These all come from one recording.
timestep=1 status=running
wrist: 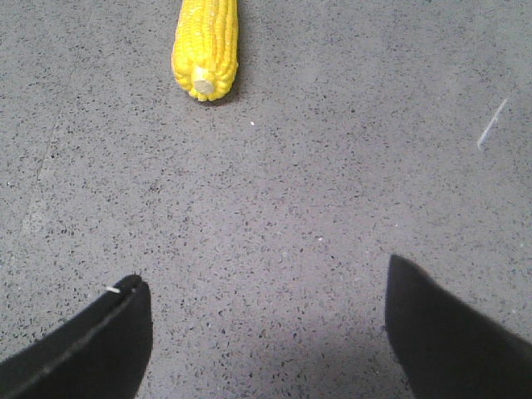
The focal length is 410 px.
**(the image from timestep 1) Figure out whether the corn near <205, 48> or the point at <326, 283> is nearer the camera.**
The point at <326, 283>.

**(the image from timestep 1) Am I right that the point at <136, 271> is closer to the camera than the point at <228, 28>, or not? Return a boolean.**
True

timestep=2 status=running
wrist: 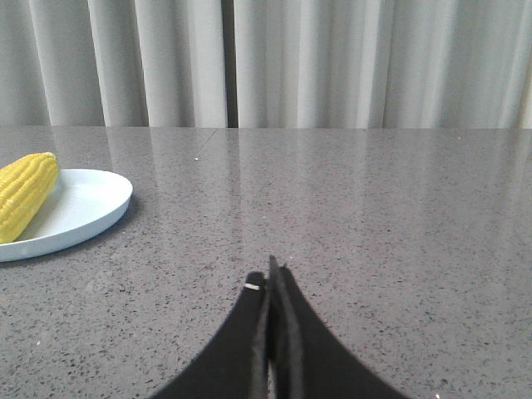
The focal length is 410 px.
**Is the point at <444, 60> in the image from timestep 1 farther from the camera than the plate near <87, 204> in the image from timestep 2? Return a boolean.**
False

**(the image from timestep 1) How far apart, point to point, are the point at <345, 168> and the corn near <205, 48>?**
0.137 m.

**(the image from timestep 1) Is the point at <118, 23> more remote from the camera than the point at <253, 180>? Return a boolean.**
True

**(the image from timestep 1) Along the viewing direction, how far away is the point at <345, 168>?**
0.305 m.

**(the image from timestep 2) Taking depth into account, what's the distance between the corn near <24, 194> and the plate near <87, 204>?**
0.074 m.

